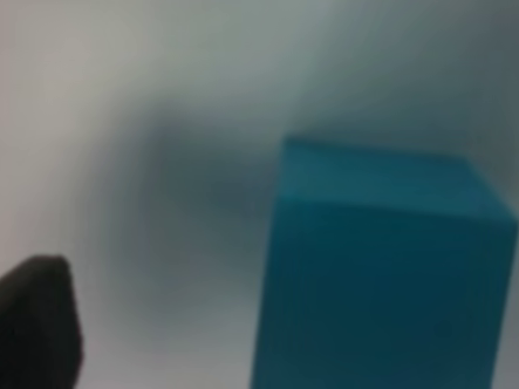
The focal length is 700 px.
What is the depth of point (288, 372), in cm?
10.7
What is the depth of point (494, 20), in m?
0.14
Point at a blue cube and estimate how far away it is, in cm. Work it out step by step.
Pixel: (381, 271)
Edge pixels: (266, 262), (506, 292)
Apparent size = √((506 − 266)² + (292 − 262)²) = 242 px
Physical size ≈ 3.6 cm
Distance from the camera = focal length × physical size ÷ apparent size = 700 × 3.6 ÷ 242 = 10.4 cm
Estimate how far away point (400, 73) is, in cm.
14.3
